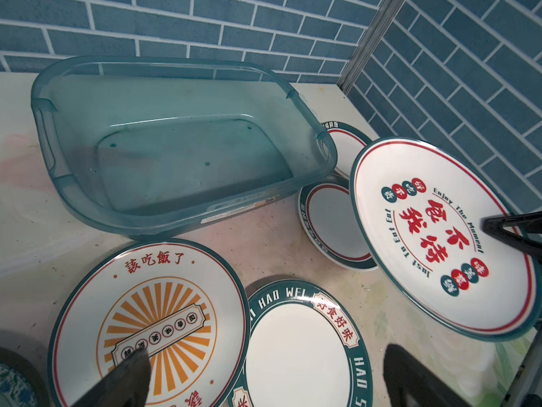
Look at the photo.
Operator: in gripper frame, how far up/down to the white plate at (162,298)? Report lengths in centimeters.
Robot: Move the gripper 11.2 cm down.
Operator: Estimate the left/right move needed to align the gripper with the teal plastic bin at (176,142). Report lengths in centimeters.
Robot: Maybe 14.4 cm left.
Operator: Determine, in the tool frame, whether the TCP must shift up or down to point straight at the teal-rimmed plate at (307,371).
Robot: You'd move down.
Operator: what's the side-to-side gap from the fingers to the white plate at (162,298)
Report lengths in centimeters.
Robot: I'd say 11.7 cm left.
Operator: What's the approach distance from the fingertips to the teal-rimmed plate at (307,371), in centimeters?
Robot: I'd say 11.3 cm.
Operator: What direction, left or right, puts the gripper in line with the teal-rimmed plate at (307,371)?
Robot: I'm going with right.
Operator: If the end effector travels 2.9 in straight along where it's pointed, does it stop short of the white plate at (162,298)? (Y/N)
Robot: Y
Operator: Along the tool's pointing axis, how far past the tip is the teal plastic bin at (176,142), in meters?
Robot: Around 0.324 m to go.
